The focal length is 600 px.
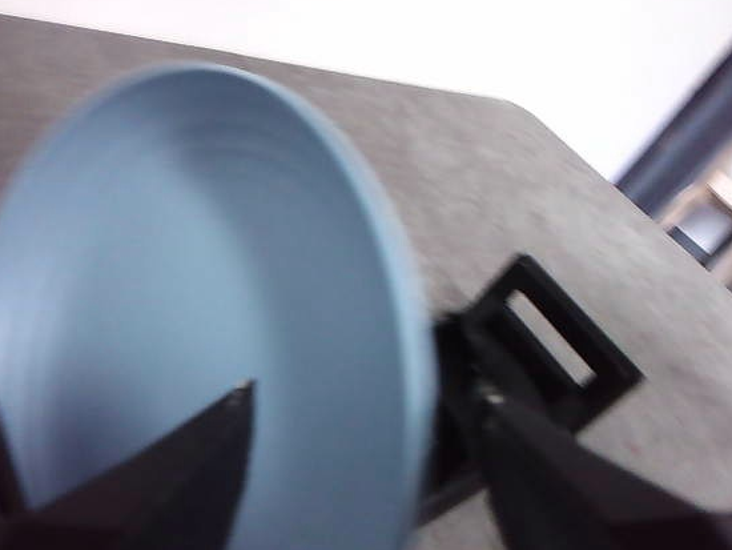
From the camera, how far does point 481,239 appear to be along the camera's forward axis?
2.010 feet

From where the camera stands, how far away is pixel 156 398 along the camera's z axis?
0.691 ft

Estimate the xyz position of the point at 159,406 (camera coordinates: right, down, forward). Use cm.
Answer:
(-7.2, 4.6, 20.9)

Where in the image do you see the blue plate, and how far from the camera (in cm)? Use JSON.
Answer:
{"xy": [169, 320], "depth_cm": 21.2}

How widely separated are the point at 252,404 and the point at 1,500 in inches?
4.48

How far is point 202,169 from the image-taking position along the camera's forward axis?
20.5 centimetres

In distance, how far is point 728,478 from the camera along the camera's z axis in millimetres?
497

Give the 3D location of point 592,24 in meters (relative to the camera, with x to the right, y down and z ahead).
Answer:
(0.366, -0.405, 0.986)

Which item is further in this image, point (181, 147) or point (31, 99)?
point (31, 99)

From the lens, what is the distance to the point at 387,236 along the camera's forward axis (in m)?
0.146

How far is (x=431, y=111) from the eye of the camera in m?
0.814

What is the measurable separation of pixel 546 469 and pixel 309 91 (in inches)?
25.12

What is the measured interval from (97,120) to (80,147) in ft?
0.050

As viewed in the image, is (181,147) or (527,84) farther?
(527,84)

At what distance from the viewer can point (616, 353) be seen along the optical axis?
39.4 cm

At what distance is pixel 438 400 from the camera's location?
401mm

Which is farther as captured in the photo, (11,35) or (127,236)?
(11,35)

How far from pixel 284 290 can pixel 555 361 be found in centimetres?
29.5

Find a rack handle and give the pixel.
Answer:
[554,345]
